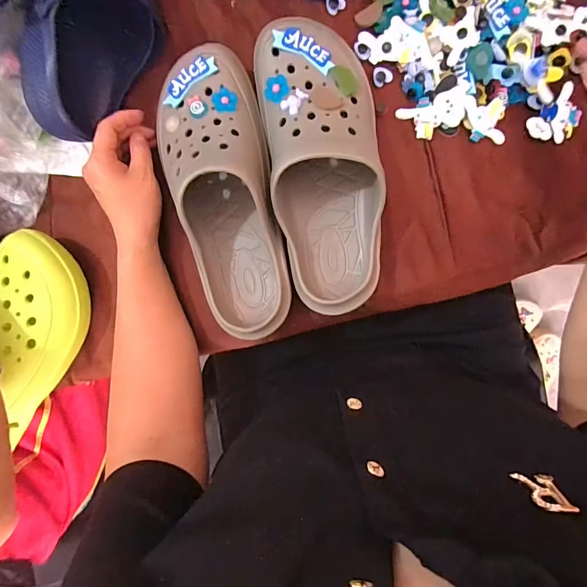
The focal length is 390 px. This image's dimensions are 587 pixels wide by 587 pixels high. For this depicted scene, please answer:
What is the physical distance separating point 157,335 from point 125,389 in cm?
5.9

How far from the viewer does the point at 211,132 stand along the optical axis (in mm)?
373

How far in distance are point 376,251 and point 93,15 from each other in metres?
0.35

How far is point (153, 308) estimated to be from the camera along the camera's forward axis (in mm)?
402

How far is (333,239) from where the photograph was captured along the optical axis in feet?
1.38

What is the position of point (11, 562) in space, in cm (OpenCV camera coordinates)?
(-35.5, 33.9, 49.5)

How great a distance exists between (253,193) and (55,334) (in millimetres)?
258

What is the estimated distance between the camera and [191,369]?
0.42 meters

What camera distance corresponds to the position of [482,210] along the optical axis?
42.2cm

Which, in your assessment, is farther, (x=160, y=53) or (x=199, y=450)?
(x=160, y=53)

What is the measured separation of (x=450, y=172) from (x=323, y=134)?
0.16 m

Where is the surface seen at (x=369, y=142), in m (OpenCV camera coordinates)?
(0.071, -0.141, 0.368)

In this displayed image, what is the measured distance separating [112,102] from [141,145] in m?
0.07

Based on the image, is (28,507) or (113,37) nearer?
(113,37)

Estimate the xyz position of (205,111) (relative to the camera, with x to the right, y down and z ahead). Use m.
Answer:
(-0.086, -0.177, 0.382)

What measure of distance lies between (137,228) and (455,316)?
1.223ft

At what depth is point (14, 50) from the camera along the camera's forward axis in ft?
1.23

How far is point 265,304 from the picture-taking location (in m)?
0.42

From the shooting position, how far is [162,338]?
0.40 m

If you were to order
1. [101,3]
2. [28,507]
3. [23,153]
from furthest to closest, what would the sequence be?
[28,507], [23,153], [101,3]

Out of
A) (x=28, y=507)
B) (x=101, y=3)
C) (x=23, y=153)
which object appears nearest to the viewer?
(x=101, y=3)

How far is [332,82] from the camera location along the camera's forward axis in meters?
0.37

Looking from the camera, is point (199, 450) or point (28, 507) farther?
point (28, 507)
